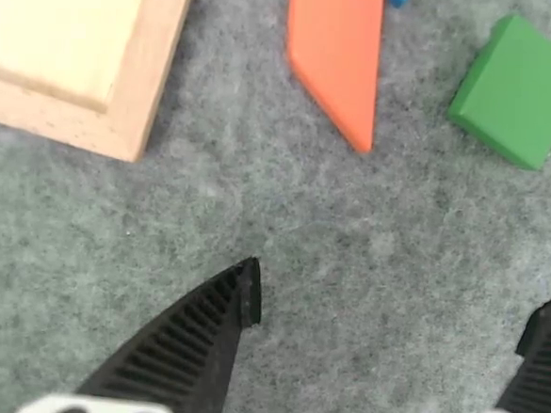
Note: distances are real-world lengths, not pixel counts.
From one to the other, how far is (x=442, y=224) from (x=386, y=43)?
61 millimetres

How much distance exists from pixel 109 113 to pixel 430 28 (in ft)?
0.320

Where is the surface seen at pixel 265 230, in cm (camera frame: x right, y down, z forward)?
(-0.3, 0.7, 12.8)

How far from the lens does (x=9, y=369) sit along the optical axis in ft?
0.390

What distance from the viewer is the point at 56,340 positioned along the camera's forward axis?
4.74 inches

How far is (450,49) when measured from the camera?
0.133m

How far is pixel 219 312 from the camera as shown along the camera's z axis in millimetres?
105

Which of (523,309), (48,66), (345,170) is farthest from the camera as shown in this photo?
(523,309)

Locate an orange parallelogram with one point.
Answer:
[338,44]

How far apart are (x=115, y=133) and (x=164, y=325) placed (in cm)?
4.9

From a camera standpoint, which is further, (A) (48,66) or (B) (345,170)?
(B) (345,170)

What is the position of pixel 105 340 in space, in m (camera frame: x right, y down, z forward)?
(-0.048, 0.038, 0.123)

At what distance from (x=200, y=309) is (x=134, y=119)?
50mm

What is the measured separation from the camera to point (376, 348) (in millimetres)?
141

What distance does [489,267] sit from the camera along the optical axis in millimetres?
147

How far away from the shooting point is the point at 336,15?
0.115 m

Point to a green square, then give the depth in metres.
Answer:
(518,91), 0.129 metres

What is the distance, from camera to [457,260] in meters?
0.144

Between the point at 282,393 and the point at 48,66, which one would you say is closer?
the point at 48,66
